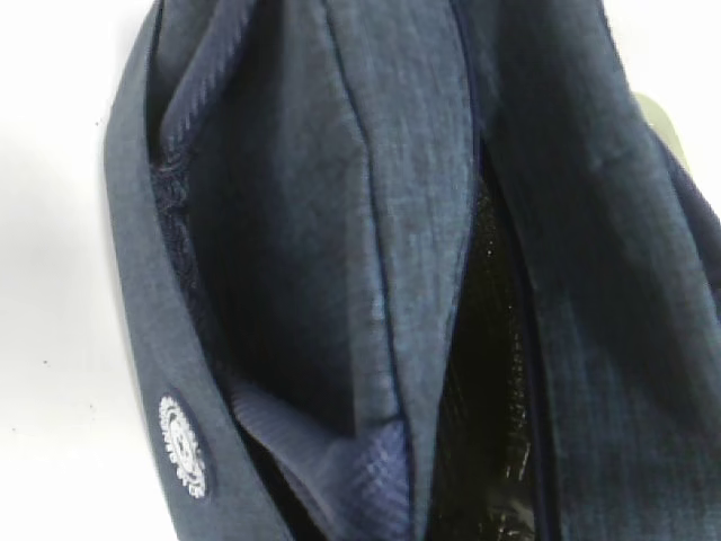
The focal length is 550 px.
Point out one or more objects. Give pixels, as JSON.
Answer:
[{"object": "round white stitched emblem", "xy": [183, 448]}]

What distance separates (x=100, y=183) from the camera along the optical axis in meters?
0.287

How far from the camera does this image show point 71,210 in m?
0.280

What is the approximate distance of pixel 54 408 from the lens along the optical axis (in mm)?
263

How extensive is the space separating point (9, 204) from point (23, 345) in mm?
69

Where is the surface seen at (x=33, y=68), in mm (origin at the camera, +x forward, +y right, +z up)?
(286, -168, 94)

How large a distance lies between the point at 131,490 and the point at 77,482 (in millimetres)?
24

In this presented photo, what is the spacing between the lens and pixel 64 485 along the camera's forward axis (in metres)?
0.258

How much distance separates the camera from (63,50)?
29.0cm

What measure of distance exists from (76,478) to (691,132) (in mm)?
457

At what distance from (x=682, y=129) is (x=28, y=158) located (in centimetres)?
43.8

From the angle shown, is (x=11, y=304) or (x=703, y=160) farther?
(x=703, y=160)

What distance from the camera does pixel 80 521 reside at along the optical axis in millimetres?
258

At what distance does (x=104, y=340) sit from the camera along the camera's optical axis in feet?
0.901

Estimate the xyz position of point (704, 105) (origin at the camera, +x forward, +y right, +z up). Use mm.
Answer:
(431, 265, 113)

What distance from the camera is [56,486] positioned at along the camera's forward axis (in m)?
0.257

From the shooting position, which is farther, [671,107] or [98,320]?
[671,107]
